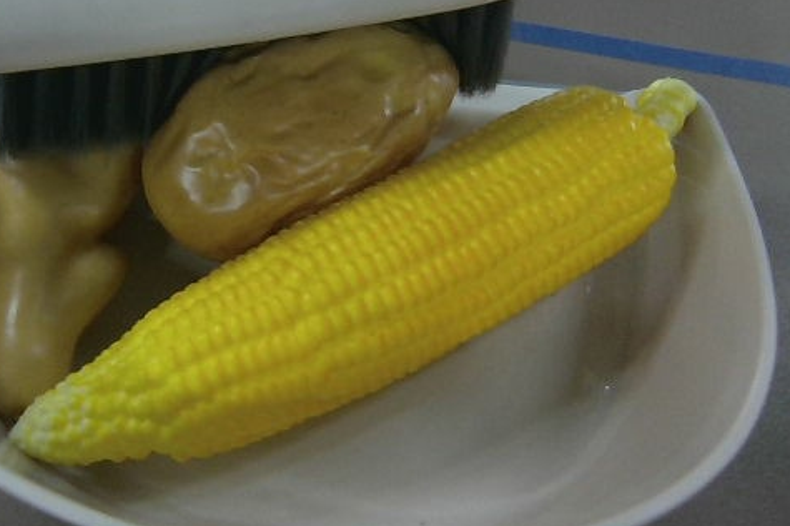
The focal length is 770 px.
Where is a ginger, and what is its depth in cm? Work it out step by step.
Pixel: (49, 208)
Edges: (28, 405), (48, 154)
Span in pixels = √((48 − 28)² + (405 − 154)²) = 252 px
Physical span ≈ 6.0 cm
Distance = focal length × physical span ÷ span in pixels = 770 × 6.0 ÷ 252 = 18.3 cm
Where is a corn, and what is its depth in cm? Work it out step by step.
Pixel: (406, 270)
Edges: (324, 211), (409, 373)
Span in pixels = √((409 − 324)² + (373 − 211)²) = 183 px
Physical span ≈ 4.4 cm
Distance = focal length × physical span ÷ span in pixels = 770 × 4.4 ÷ 183 = 18.5 cm
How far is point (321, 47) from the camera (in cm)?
19.4
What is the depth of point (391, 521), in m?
0.19
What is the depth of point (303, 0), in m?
0.17
